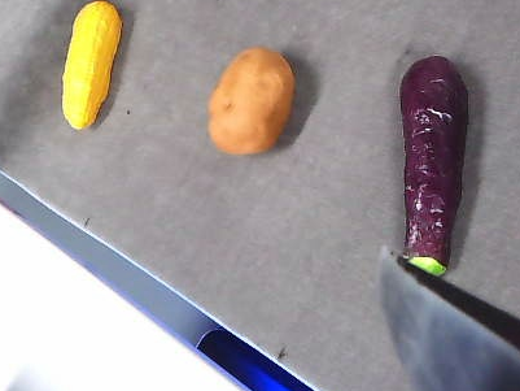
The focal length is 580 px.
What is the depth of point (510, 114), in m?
0.41
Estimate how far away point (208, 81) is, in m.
0.54
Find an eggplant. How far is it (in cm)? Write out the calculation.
Location: (435, 156)
Edge pixels: (405, 166), (463, 164)
Size in pixels = sqrt((463 - 405)^2 + (166 - 164)^2) = 58 px
Real size: about 3.7 cm
Depth = focal length * real size / size in pixels = 580 * 3.7 / 58 = 37.0 cm
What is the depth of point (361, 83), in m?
0.47
